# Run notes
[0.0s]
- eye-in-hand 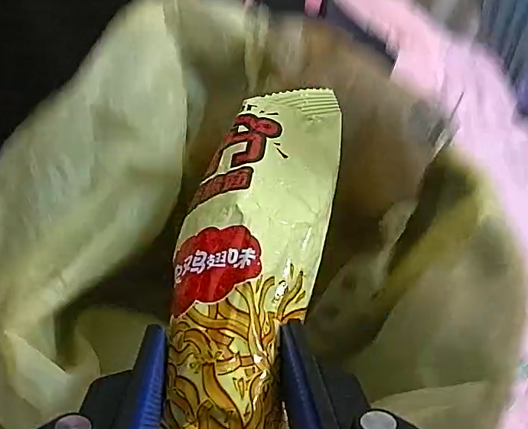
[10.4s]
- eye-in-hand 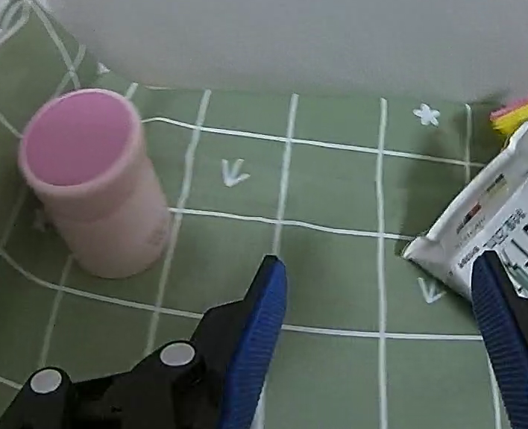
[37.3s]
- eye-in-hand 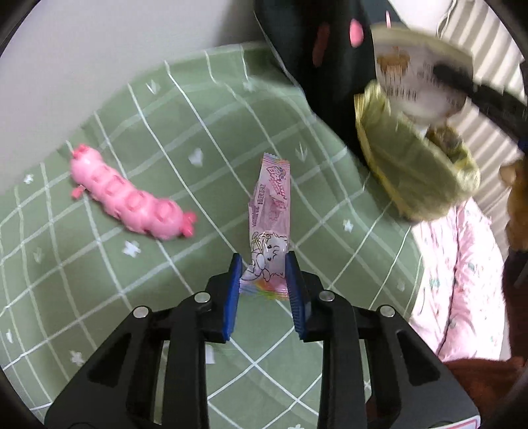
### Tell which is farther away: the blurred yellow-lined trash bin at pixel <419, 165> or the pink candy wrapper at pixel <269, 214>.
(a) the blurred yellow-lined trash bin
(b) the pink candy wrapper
(a) the blurred yellow-lined trash bin

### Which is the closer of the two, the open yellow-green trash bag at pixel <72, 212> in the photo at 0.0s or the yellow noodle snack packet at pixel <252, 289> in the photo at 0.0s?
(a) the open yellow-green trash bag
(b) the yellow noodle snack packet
(b) the yellow noodle snack packet

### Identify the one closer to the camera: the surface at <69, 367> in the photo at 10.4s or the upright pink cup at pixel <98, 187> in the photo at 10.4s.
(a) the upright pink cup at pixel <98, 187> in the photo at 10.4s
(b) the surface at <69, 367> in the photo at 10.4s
(a) the upright pink cup at pixel <98, 187> in the photo at 10.4s

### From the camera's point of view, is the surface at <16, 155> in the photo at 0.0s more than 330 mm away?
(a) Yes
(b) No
(b) No

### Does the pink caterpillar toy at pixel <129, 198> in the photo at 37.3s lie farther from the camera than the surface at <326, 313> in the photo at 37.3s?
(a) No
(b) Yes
(b) Yes

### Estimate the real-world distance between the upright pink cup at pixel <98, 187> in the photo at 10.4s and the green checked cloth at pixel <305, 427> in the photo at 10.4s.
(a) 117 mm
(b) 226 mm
(a) 117 mm

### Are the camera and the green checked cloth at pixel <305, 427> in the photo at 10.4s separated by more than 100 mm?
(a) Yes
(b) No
(a) Yes

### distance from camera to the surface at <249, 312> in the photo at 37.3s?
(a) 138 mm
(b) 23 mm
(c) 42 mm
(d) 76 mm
(a) 138 mm

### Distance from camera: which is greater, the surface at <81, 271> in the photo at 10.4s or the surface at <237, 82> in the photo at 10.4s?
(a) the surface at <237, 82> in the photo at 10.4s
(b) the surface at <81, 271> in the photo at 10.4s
(a) the surface at <237, 82> in the photo at 10.4s

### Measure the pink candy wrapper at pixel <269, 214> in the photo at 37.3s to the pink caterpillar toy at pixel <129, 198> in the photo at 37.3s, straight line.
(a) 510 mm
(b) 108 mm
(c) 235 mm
(b) 108 mm

